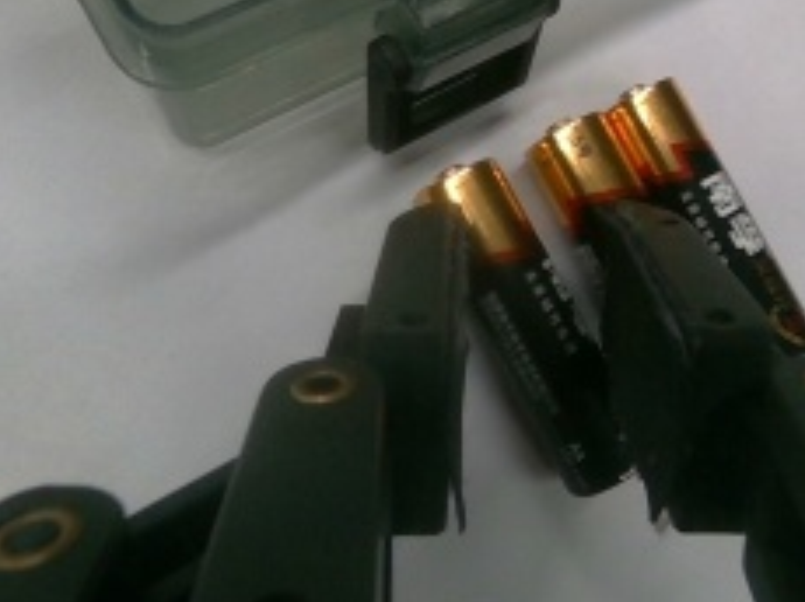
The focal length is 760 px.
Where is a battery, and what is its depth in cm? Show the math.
Position in the image: (554, 365)
Opposite edges: (455, 170), (612, 483)
Apparent span = √((612 − 455)² + (483 − 170)²) = 350 px
Physical span ≈ 4.4 cm
Distance = focal length × physical span / apparent span = 760 × 4.4 / 350 = 9.6 cm
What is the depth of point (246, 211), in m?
0.113
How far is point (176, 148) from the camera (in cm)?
11.2
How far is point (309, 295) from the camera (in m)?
0.113
